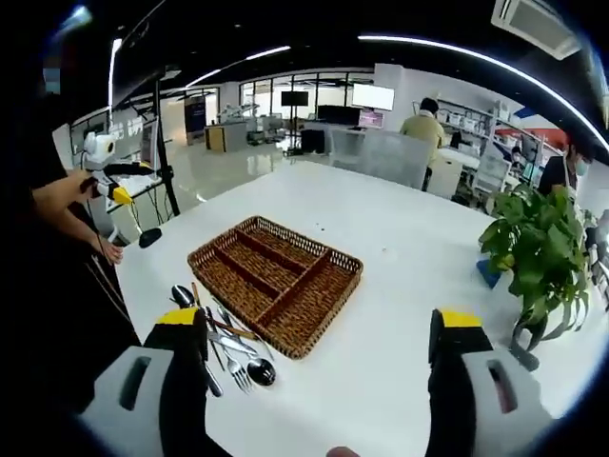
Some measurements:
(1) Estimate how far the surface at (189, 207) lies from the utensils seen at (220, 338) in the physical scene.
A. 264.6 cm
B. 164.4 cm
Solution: A
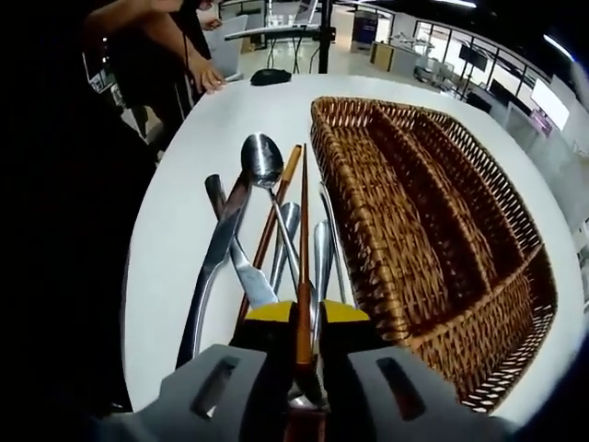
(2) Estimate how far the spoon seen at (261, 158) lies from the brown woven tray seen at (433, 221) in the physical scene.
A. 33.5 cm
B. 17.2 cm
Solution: B
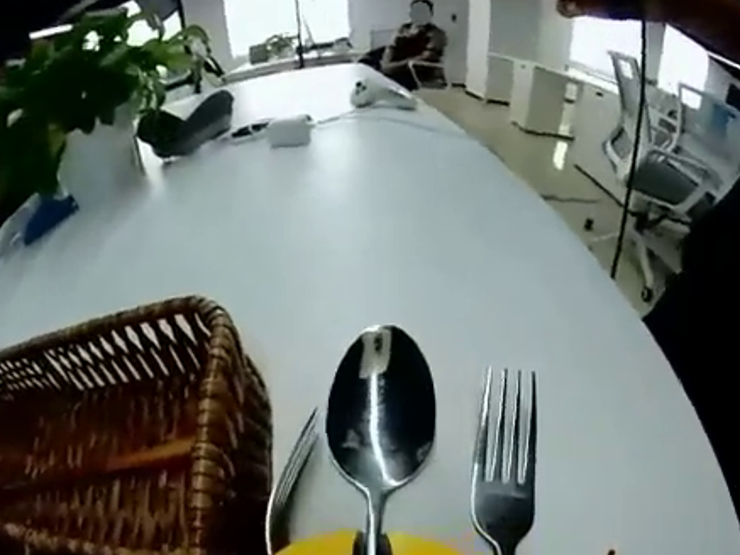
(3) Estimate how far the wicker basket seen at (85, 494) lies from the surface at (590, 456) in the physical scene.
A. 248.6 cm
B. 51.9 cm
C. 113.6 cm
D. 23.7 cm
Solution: D
